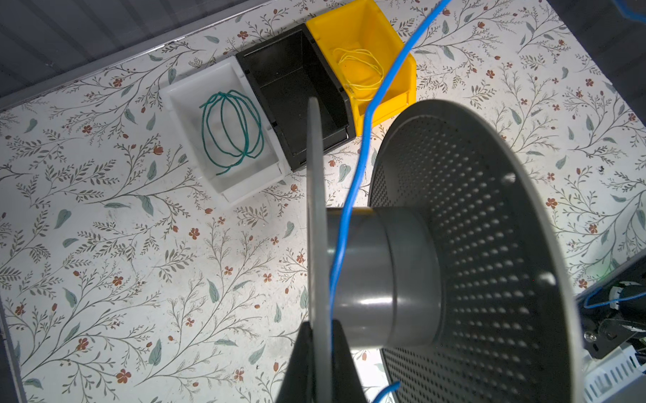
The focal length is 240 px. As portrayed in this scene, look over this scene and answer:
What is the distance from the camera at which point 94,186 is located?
15.27 inches

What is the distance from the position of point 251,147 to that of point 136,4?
0.306 metres

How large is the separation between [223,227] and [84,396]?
0.285 metres

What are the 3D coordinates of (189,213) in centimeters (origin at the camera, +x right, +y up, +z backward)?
(-21.9, -1.8, -39.0)

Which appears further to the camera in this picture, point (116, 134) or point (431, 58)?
point (431, 58)

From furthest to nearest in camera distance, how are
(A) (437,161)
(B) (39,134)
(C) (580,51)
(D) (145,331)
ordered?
(C) (580,51), (B) (39,134), (D) (145,331), (A) (437,161)

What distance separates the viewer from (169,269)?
37.4 cm

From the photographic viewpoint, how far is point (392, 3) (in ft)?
1.598

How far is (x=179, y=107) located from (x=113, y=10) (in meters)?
0.225

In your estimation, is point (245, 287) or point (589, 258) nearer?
point (245, 287)

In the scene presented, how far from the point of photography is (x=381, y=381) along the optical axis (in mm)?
366

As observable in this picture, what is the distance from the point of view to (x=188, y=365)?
0.353 metres

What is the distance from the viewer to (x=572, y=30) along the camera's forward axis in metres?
0.549

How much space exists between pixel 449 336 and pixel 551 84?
1.961 ft

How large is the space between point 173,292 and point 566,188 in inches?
27.04

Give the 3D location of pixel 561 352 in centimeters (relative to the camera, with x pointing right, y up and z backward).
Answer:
(6.3, -3.7, -6.5)

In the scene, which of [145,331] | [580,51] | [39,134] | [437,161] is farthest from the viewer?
[580,51]

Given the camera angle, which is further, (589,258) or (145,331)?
(589,258)

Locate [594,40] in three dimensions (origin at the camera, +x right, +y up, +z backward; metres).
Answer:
(0.586, 0.327, -0.525)

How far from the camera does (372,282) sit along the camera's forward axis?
0.119 m

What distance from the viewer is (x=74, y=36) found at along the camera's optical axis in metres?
0.401

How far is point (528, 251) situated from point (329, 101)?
0.377m

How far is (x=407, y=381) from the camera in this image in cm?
15.3
